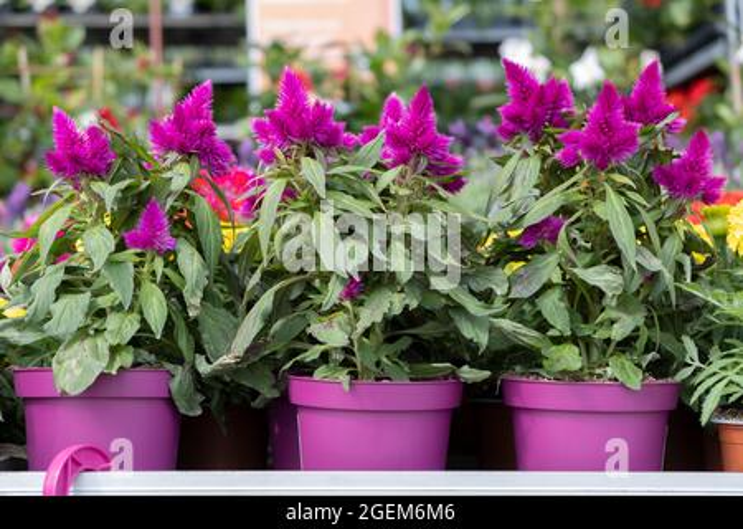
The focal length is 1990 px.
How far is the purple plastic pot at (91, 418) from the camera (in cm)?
148.7
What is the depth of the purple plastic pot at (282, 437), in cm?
157.7
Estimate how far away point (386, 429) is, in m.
1.472
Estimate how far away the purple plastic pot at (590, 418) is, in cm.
147.8
